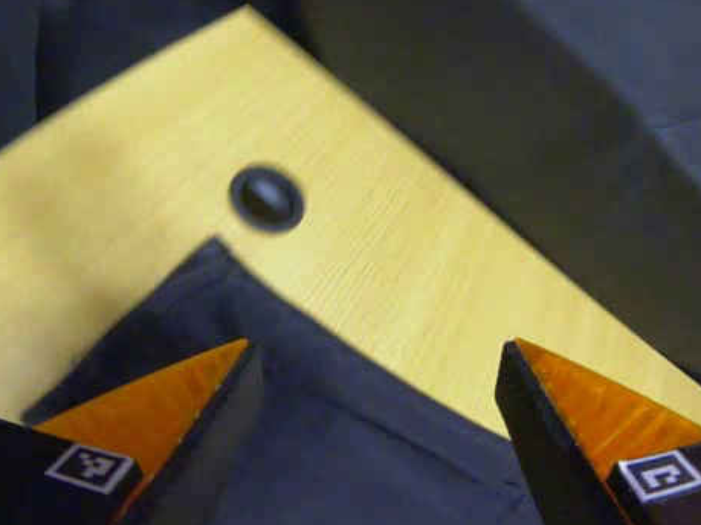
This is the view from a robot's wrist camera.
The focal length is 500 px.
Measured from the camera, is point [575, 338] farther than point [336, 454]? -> Yes
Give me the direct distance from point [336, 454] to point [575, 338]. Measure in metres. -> 0.27 m
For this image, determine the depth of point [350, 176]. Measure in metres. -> 0.36 m
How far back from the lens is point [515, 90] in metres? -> 0.31 m
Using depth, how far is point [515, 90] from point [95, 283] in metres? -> 0.30 m
